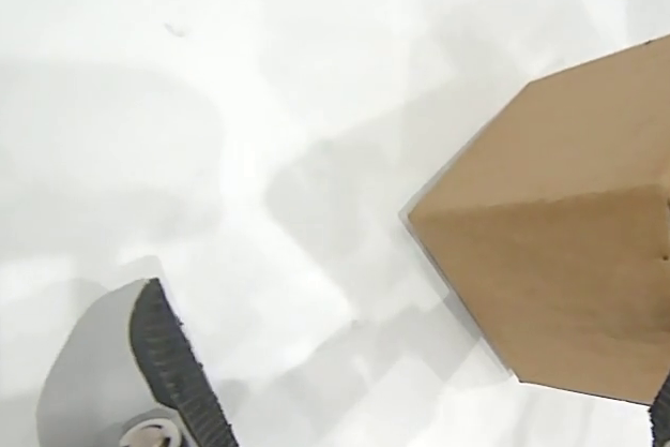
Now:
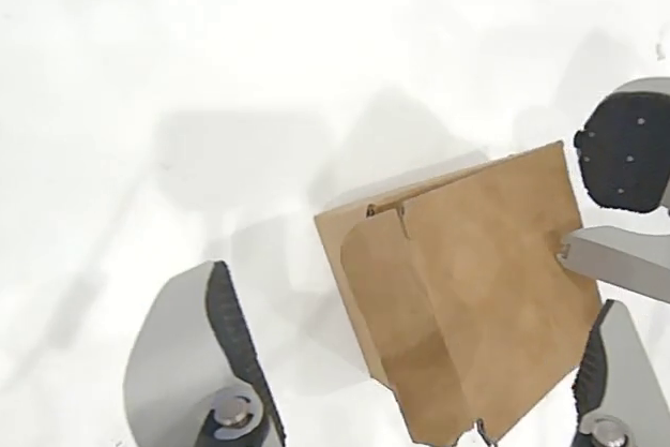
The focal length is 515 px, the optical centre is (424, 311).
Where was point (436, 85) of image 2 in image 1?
[533, 11]
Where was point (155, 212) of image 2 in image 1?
[151, 108]
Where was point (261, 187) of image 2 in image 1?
[320, 98]
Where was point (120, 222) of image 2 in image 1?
[85, 114]
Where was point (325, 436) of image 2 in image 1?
out of view
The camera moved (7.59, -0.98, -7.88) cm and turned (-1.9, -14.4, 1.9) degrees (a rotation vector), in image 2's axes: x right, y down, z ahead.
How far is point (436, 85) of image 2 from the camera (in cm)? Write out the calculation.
Same point in image 1: (533, 11)
Lens distortion: small
Without the rotation = (533, 11) rotated by (1.9, 14.4, -1.9) degrees = (671, -47)
Disparity in x = 671 - 436 = 235 px
Pixels from centre = 671 - 424 = 247 px
Depth = (focal length * move right - pixels from centre * move ahead) / disparity = (515 * 7.59 - 247 * (-7.88)) / 235 = (3908.85 - (-1946.36)) / 235 = 5855.21 / 235 = 24.9 cm
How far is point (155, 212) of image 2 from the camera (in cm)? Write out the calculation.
Same point in image 1: (151, 108)
Lens distortion: too large to triangulate
Estimated depth: about 20.8 cm
